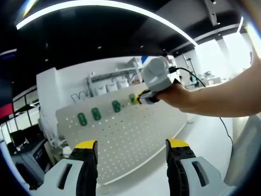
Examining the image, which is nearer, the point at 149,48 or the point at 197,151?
the point at 197,151

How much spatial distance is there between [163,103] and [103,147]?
0.346 m

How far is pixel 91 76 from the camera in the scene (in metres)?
2.047

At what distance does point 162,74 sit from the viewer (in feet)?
0.616

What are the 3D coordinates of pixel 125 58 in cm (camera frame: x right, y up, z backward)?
(-21.4, 156.1, -327.3)

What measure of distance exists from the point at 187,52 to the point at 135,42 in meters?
3.689

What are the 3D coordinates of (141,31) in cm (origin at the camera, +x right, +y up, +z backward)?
(34.3, 201.5, -214.1)

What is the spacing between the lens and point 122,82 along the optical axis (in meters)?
2.429

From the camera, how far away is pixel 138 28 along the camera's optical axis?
1984mm

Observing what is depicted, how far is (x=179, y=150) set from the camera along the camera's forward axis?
0.239 ft

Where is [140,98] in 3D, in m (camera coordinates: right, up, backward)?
(0.033, 0.001, -0.279)

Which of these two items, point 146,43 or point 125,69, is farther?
point 146,43

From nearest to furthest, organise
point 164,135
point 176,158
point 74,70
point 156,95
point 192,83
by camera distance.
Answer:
point 176,158 < point 156,95 < point 164,135 < point 192,83 < point 74,70

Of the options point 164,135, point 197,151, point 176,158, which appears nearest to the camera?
point 176,158

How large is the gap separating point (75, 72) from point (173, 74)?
2932 millimetres

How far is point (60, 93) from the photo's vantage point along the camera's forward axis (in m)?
2.005

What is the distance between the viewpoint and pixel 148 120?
15.01 inches

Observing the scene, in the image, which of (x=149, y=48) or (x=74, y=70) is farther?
(x=149, y=48)

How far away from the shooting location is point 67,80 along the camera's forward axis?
221.3 centimetres

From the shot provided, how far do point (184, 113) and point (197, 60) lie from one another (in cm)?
516.1

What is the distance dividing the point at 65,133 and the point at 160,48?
171.84 inches

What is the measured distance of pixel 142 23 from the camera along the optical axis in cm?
179.1

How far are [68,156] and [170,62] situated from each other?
17.720ft
